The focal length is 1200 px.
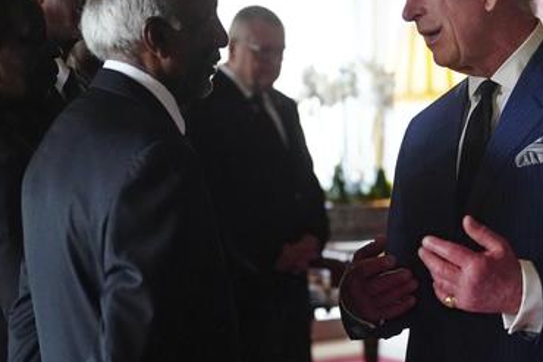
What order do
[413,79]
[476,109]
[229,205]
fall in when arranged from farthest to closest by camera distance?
1. [413,79]
2. [229,205]
3. [476,109]

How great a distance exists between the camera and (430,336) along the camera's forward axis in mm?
2320

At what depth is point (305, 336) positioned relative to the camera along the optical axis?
497 cm

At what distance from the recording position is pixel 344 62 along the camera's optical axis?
8809 millimetres

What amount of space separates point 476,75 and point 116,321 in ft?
2.92

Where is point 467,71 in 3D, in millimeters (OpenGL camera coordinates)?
(388, 218, -2350)

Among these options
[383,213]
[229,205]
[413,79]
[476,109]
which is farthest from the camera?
[413,79]

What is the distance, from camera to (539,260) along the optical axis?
2.15 metres

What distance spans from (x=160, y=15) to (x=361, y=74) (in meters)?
6.47

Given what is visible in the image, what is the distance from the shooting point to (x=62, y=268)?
2.08 m

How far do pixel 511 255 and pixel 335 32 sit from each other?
22.9ft

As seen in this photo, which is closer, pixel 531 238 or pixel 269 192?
pixel 531 238

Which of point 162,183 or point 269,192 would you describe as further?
point 269,192

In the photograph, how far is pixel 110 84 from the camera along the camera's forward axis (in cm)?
214

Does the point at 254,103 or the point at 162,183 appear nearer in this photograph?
the point at 162,183

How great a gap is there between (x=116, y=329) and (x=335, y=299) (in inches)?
144

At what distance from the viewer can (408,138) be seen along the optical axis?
2.47 metres

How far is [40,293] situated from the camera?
2125 mm

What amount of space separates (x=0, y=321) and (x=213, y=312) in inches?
24.9

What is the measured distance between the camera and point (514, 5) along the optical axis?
230cm

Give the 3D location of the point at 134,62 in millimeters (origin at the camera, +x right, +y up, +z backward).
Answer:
(-247, 214, -2166)

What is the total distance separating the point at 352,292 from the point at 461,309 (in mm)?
221

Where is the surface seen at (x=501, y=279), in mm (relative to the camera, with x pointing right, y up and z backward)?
(379, -162, -1960)
